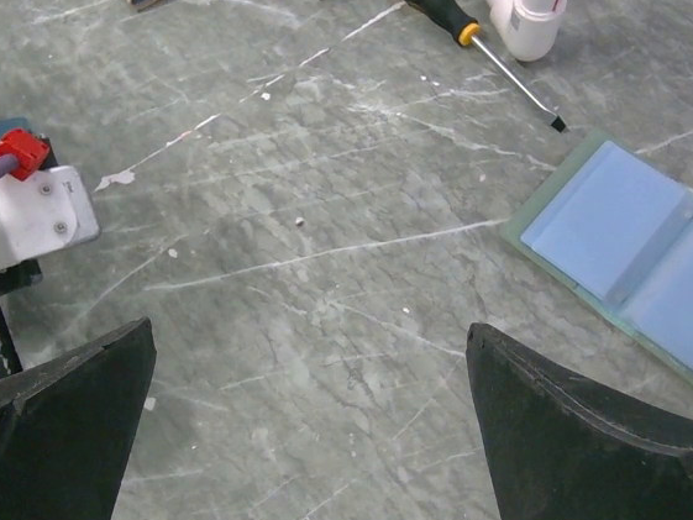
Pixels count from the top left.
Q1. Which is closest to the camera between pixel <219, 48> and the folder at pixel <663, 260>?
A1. folder at pixel <663, 260>

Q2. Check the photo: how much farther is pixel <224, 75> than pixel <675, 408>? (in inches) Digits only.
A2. 4.6

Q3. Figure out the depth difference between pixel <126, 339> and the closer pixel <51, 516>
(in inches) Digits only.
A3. 1.4

